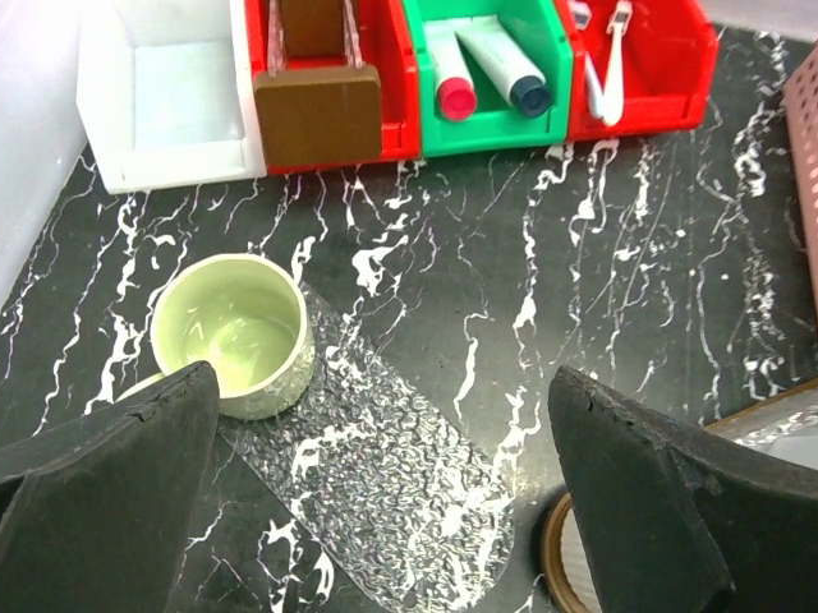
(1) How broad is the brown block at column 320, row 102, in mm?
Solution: 77 mm
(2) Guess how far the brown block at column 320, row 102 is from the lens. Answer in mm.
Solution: The depth is 342 mm.
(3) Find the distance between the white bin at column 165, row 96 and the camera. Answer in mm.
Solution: Roughly 476 mm from the viewpoint.
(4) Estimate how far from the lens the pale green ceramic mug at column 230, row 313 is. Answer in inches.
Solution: About 14.8 in.
